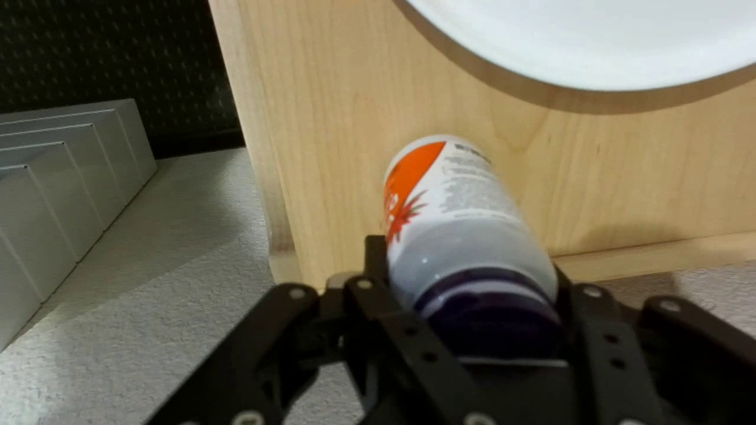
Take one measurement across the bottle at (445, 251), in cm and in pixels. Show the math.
Physical size ≈ 4.7 cm
Endpoints: (387, 257), (538, 242)
Size in pixels = √((538 − 387)² + (257 − 242)²) = 152 px
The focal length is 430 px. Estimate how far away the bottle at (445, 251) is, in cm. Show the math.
Depth = focal length × physical size ÷ size in pixels = 430 × 4.7 ÷ 152 = 13.3 cm
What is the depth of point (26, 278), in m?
0.442
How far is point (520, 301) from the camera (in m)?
0.110
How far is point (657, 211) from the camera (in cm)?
22.4
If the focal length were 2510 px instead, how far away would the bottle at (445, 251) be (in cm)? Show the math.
Depth = focal length × physical size ÷ size in pixels = 2510 × 4.7 ÷ 152 = 77.6 cm
